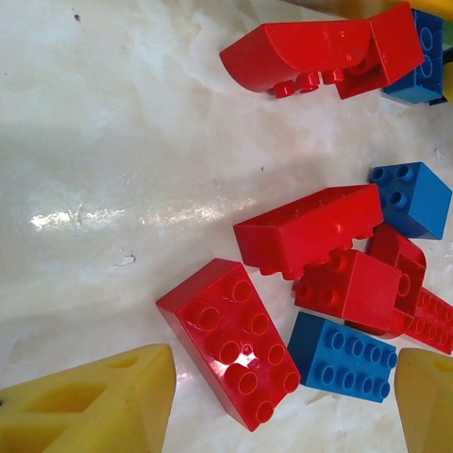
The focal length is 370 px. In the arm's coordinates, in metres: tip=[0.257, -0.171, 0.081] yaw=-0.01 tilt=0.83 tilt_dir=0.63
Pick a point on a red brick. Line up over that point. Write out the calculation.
Red brick: at (230, 340)
Spot straight below the gripper: (194, 327)
Offset right in the picture ~ 0.014 m
Offset up in the picture ~ -0.007 m
Picture right, in the arm's axes = (cos(yaw), sin(yaw)) = (cos(-0.01), sin(-0.01)) = (1.000, -0.010)
Picture up, in the arm's axes = (-sin(yaw), cos(yaw)) = (0.010, 1.000)
Move = offset right * picture right + offset up * picture up = 0.014 * (1.000, -0.010) + (-0.007) * (0.010, 1.000) = (0.014, -0.007) m
Goal = tip + move = (0.257, -0.171) + (0.014, -0.007) = (0.271, -0.178) m
Distance to move = sqrt(0.014**2 + (-0.007)**2) = 0.016 m
Lined up before the move (within 0.02 m)? 0.016 < 0.02, so yes
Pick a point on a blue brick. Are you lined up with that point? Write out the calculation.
Blue brick: at (343, 357)
Spot straight below the gripper: (194, 327)
Offset right in the picture ~ 0.080 m
Offset up in the picture ~ -0.028 m
Picture right, in the arm's axes = (cos(yaw), sin(yaw)) = (cos(-0.01), sin(-0.01)) = (1.000, -0.010)
Picture up, in the arm's axes = (-sin(yaw), cos(yaw)) = (0.010, 1.000)
Move = offset right * picture right + offset up * picture up = 0.080 * (1.000, -0.010) + (-0.028) * (0.010, 1.000) = (0.080, -0.029) m
Goal = tip + move = (0.257, -0.171) + (0.080, -0.029) = (0.337, -0.200) m
Distance to move = sqrt(0.080**2 + (-0.029)**2) = 0.085 m
Lined up (within 0.02 m)? 0.085 >= 0.02, so no
